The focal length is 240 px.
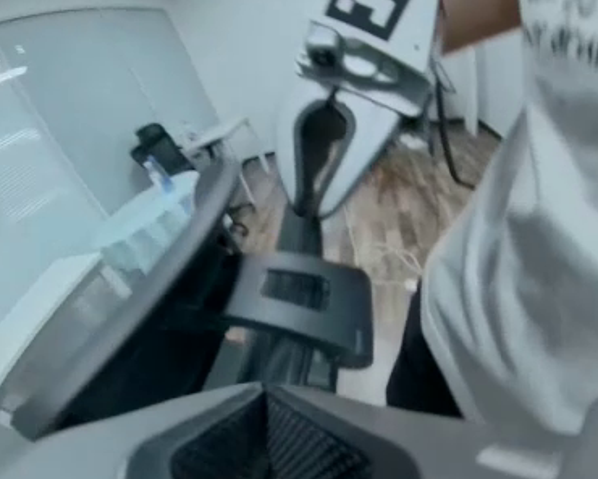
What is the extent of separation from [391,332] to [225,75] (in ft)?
11.159

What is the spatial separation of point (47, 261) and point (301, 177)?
6.088 feet

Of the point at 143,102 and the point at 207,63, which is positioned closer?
the point at 143,102

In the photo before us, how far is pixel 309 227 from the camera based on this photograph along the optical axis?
0.696ft

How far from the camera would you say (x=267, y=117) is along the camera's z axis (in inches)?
126.01

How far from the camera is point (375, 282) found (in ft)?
4.537

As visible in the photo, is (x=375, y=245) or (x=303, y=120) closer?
(x=303, y=120)

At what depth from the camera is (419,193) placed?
1.975 metres

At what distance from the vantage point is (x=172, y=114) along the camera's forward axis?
7.686 ft

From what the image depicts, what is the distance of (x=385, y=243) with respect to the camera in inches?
63.78

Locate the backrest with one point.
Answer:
(149,316)

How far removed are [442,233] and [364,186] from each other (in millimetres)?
899

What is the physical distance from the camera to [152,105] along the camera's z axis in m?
2.071

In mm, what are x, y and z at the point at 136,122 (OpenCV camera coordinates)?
(-1461, -1160, 1881)

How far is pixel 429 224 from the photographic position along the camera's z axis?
1654 mm

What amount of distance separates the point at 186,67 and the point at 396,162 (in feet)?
8.994

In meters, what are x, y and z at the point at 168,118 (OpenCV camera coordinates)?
(-1.347, -1.358, 2.296)

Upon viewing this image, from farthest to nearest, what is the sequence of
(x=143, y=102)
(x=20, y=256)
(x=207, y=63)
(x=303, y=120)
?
(x=207, y=63)
(x=143, y=102)
(x=20, y=256)
(x=303, y=120)
